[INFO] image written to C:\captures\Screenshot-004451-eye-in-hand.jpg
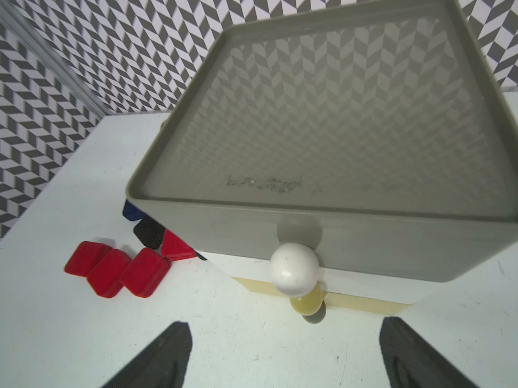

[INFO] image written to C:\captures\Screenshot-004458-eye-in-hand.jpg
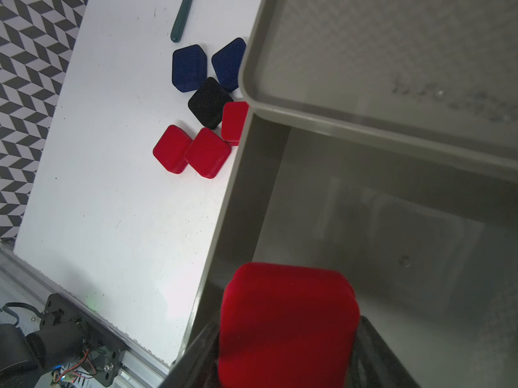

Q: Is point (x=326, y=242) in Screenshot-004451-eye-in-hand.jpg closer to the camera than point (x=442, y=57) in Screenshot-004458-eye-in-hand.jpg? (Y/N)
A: N
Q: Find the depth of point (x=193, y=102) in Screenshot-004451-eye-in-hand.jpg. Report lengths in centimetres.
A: 17.4
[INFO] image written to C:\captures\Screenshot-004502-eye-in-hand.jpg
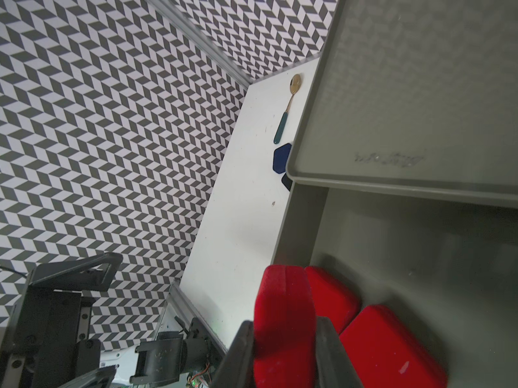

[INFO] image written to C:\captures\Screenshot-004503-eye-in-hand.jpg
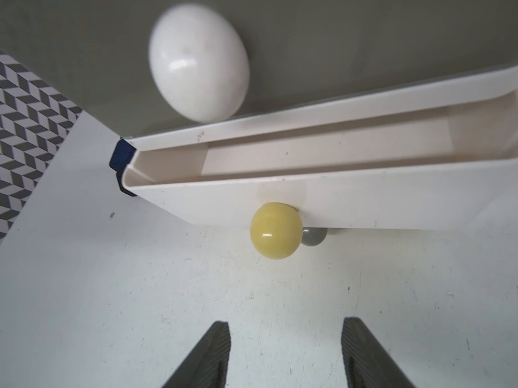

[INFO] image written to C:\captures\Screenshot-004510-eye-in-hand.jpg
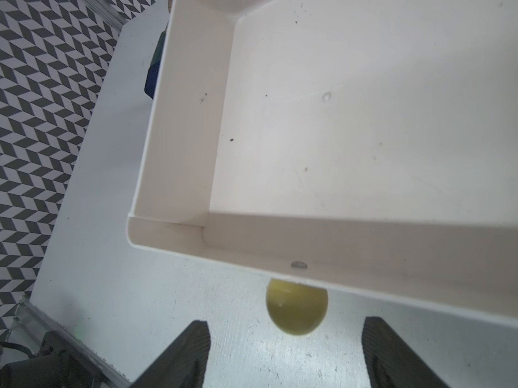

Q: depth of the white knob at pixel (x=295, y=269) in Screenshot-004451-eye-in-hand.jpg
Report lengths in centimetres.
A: 11.3
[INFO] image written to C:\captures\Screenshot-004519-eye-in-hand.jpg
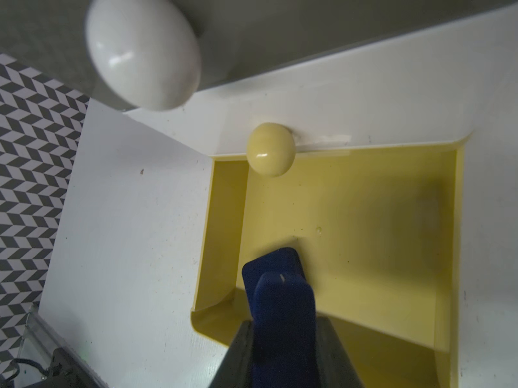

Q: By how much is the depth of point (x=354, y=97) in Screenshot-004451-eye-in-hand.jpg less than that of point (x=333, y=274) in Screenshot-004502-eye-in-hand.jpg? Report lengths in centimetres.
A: 5.4
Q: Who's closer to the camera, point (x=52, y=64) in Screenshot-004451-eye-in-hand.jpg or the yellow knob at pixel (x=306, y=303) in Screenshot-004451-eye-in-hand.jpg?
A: yellow knob at pixel (x=306, y=303) in Screenshot-004451-eye-in-hand.jpg
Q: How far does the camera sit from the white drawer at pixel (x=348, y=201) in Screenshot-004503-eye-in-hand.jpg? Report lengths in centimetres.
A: 10.4
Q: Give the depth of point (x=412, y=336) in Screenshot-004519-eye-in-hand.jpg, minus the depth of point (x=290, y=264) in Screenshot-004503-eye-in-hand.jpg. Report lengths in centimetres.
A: -5.9
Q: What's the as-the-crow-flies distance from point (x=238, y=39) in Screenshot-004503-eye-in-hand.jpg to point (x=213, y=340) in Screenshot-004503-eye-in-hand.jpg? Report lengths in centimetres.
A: 9.5
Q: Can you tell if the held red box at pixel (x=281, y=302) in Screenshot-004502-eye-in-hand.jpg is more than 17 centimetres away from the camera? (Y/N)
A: N
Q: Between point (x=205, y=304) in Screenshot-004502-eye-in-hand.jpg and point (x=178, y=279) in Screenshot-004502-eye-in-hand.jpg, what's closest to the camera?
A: point (x=205, y=304) in Screenshot-004502-eye-in-hand.jpg
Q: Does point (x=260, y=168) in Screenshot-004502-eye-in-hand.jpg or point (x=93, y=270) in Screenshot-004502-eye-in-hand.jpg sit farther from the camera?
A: point (x=260, y=168) in Screenshot-004502-eye-in-hand.jpg
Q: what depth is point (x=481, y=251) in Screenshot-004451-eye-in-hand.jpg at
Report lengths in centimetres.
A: 9.0
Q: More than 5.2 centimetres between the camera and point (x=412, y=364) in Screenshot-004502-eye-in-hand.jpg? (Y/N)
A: Y
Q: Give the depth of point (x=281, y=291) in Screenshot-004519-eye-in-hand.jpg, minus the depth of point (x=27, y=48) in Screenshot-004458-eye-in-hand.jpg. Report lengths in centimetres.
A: -37.1
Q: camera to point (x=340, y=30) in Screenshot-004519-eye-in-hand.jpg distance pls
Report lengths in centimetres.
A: 6.1
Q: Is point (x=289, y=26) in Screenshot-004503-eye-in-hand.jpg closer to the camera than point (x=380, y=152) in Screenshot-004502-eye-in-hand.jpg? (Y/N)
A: Y
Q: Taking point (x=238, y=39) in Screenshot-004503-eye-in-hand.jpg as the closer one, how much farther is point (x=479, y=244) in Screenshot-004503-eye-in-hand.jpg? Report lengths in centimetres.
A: 9.0
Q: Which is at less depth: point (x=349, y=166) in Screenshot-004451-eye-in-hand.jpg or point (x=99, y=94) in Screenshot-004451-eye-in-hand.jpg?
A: point (x=349, y=166) in Screenshot-004451-eye-in-hand.jpg
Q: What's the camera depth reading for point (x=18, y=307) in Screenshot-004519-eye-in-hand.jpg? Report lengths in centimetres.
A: 52.6
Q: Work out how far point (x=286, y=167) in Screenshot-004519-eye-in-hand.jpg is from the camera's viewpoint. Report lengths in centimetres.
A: 12.4
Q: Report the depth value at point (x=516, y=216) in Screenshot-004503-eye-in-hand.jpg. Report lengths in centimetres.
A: 15.5
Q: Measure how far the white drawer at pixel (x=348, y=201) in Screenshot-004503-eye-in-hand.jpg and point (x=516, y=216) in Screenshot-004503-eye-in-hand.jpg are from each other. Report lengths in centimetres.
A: 16.5
